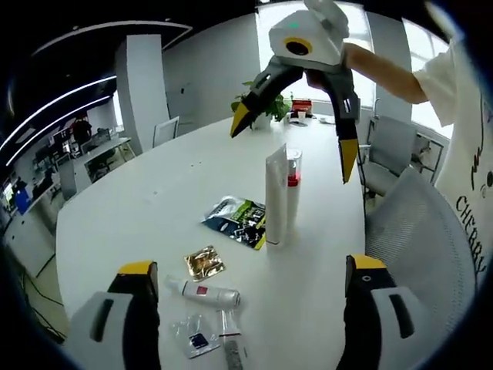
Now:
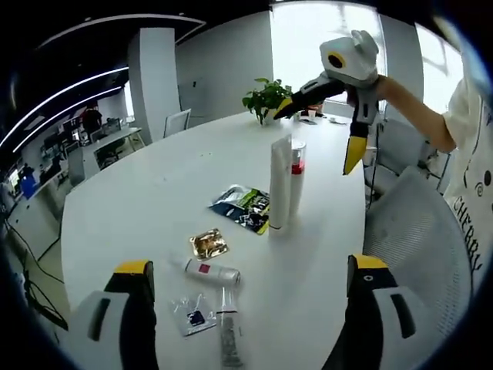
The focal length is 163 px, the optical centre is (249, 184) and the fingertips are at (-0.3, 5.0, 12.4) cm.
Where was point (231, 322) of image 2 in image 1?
[235, 344]
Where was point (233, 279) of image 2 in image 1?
[232, 300]
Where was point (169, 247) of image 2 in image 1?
[165, 269]
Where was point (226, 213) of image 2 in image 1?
[220, 228]
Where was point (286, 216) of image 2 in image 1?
[283, 231]
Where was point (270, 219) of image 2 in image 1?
[267, 234]
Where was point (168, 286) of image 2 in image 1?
[167, 309]
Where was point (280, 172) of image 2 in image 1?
[276, 187]
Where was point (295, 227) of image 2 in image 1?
[293, 240]
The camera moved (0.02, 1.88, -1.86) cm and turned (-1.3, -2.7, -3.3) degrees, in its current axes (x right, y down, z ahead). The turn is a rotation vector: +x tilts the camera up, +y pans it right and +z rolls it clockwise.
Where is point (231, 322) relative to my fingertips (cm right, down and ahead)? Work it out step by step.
Match in image 1: (235, 344)
Lens distortion: too large to triangulate
Estimated depth ≈ 14.7 cm
Right of the camera ≈ -2.3 cm
Down from the camera ≈ 17.1 cm
Offset = (right, down, depth) - fingertips = (-2.3, 17.1, 14.7) - (-0.3, 5.0, 12.4) = (-2.0, 12.1, 2.3) cm
Is that point where the fingertips would close? no
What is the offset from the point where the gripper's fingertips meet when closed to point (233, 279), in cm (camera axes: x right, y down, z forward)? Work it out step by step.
Match in image 1: (232, 300)
Lens distortion: too large to triangulate
Estimated depth ≈ 20.5 cm
Right of the camera ≈ -2.4 cm
Down from the camera ≈ 13.7 cm
Offset = (right, down, depth) - fingertips = (-2.4, 13.7, 20.5) - (-0.3, 5.0, 12.4) = (-2.1, 8.7, 8.1) cm
Is that point where the fingertips would close? no
